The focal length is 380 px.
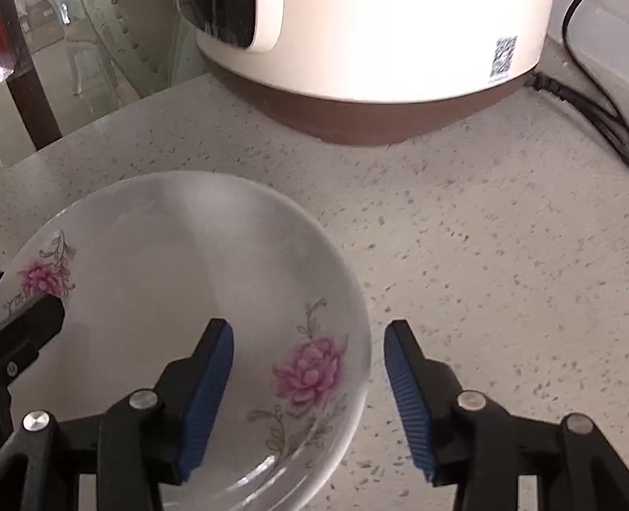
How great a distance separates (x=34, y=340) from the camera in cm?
10.1

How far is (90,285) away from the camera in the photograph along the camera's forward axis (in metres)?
0.139

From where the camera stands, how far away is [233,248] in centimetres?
15.0

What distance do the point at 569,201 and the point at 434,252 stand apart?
107 mm

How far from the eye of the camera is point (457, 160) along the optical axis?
211 mm

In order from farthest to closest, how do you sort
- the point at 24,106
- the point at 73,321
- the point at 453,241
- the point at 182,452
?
the point at 24,106, the point at 453,241, the point at 73,321, the point at 182,452

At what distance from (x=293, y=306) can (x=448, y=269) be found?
0.074m

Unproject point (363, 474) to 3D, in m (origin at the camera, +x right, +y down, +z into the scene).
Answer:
(0.017, 0.074, 0.113)

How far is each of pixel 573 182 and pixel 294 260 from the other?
7.65 inches

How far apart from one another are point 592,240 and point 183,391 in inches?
8.47

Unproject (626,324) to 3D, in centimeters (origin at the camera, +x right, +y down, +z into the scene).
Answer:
(15.8, 3.7, 14.3)

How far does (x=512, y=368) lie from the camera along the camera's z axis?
0.442 feet

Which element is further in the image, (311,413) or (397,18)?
(397,18)

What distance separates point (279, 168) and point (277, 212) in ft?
0.220

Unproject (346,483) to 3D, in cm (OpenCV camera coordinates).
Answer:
(1.1, 7.7, 11.1)

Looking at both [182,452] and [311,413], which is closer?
[182,452]

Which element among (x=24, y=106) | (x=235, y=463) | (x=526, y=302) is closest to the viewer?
(x=235, y=463)

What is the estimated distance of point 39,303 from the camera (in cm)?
10.7

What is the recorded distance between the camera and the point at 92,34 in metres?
0.478

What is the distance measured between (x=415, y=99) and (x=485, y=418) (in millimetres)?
151

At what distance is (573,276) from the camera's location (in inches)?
6.34

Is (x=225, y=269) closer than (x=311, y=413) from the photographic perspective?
No

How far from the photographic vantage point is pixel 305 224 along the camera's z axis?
0.446 feet
